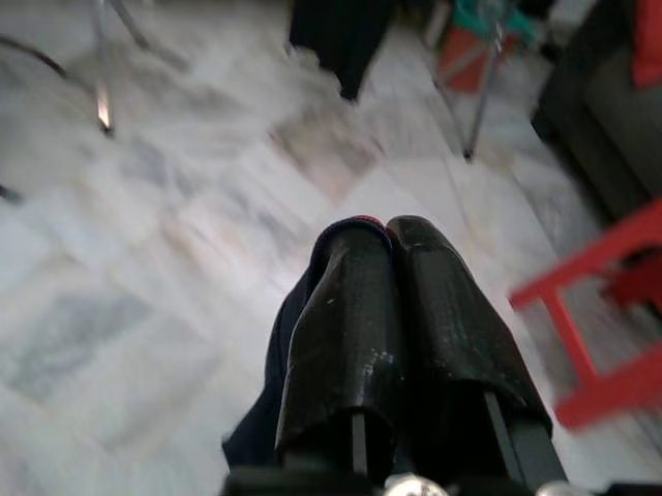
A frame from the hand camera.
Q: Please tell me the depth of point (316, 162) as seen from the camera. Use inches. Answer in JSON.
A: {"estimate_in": 45.5}
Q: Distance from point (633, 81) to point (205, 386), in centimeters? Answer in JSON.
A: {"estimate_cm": 123.4}
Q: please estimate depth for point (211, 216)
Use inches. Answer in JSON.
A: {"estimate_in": 38.5}
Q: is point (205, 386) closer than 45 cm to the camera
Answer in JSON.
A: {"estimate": false}
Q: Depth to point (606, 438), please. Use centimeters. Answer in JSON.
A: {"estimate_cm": 86.3}
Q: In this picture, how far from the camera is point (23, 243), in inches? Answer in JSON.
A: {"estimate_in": 33.6}
